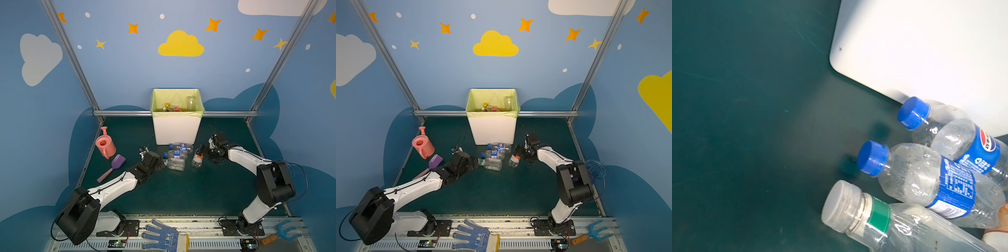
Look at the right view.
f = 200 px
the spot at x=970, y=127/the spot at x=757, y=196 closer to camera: spot at x=757, y=196
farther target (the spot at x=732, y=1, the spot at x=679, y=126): spot at x=732, y=1
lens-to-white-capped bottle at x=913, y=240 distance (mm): 156
